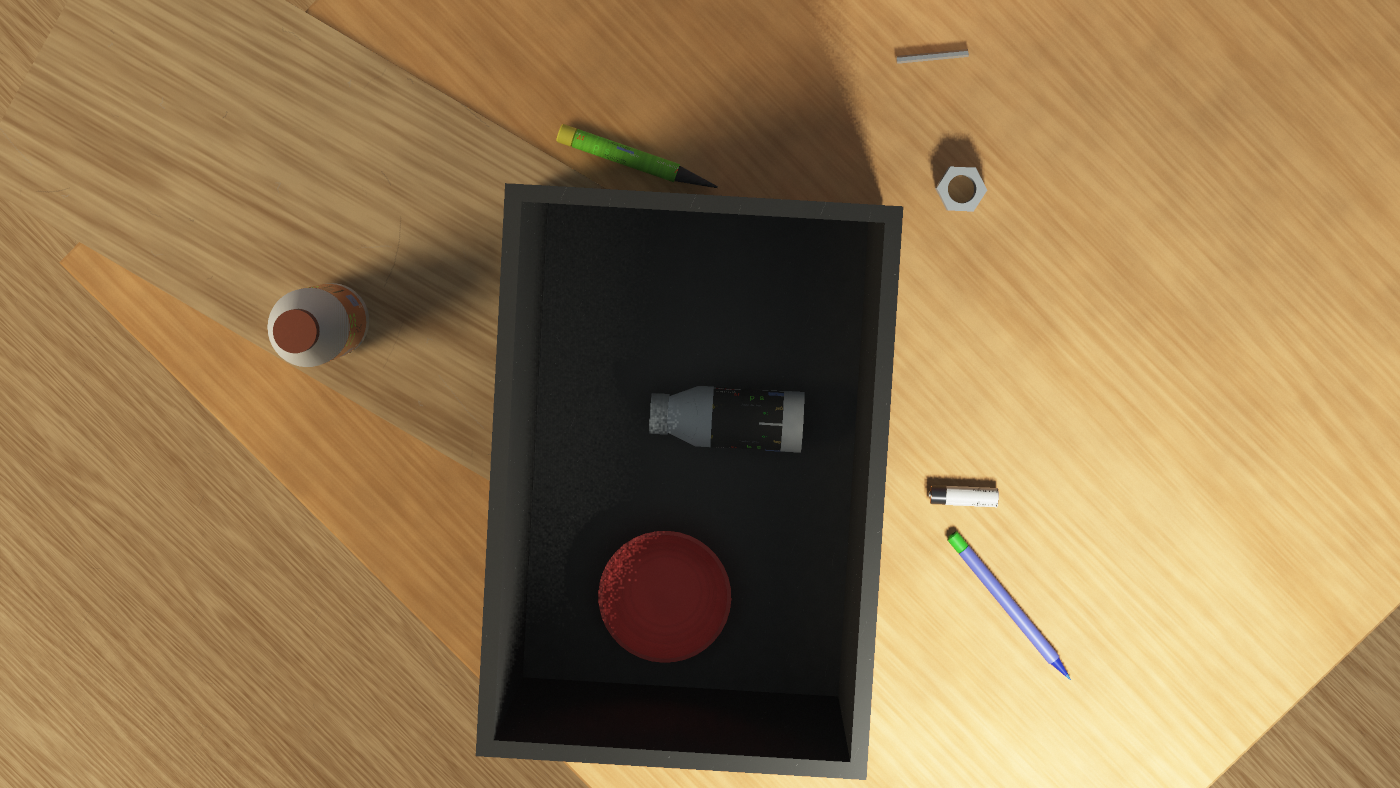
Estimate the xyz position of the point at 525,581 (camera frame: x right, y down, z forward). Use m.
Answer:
(-0.129, 0.139, 1.832)

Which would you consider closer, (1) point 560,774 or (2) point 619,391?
(2) point 619,391

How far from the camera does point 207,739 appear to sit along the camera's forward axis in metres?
2.552

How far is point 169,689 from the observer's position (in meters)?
2.548

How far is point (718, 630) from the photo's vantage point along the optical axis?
1825 mm

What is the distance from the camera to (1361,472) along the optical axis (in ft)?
6.046

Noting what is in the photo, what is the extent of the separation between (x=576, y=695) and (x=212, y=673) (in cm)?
85.0

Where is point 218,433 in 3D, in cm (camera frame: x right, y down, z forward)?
(-49.1, 4.0, 252.6)

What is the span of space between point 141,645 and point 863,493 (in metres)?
1.122

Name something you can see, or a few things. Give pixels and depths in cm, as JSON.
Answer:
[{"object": "nut", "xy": [972, 177], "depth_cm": 181.4}, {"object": "pen", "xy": [1006, 602], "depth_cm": 184.5}]

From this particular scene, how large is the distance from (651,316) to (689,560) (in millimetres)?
184

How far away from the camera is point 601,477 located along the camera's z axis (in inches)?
72.74

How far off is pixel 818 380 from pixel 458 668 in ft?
2.727

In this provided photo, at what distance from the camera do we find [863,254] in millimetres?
1831

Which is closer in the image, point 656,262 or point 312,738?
point 656,262

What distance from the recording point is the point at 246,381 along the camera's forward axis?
185.3 cm

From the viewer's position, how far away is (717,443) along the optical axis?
71.18 inches
